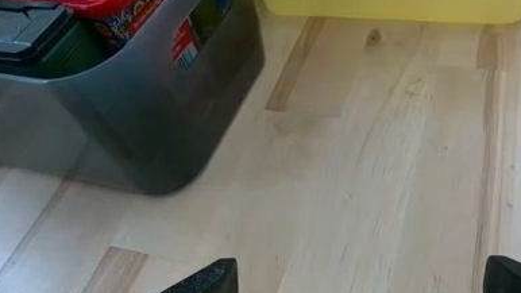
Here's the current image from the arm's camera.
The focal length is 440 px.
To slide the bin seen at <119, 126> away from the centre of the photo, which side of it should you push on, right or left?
Right
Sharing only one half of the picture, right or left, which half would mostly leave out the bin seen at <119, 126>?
Right
